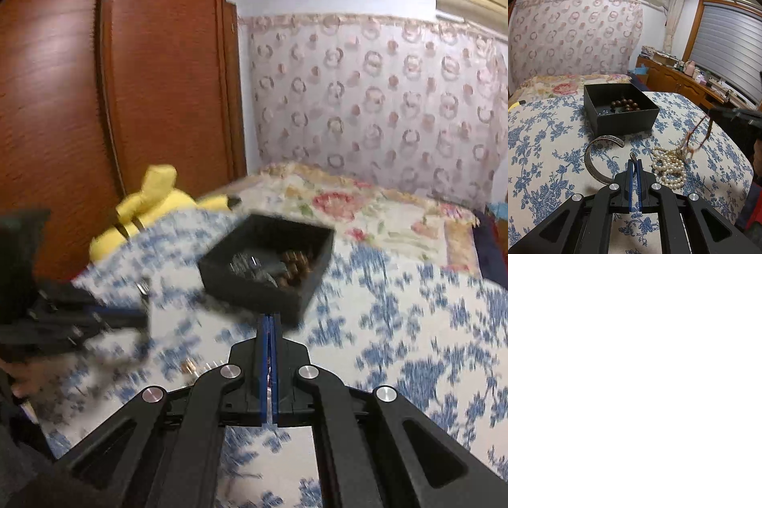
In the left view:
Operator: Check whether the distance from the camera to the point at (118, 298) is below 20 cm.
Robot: no
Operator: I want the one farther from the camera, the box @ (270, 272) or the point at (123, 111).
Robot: Of the box @ (270, 272) and the point at (123, 111), the more distant from the viewpoint is the point at (123, 111).
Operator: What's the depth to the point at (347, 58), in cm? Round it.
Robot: The range from the camera to the point at (347, 58) is 141 cm.
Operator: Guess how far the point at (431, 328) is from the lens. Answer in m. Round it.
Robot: The point at (431, 328) appears at a camera distance of 0.22 m.
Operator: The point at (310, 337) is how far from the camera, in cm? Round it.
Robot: The distance between the lens and the point at (310, 337) is 24 cm.
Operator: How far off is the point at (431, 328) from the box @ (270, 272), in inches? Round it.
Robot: Taking depth into account, the box @ (270, 272) and the point at (431, 328) are 9 in apart.
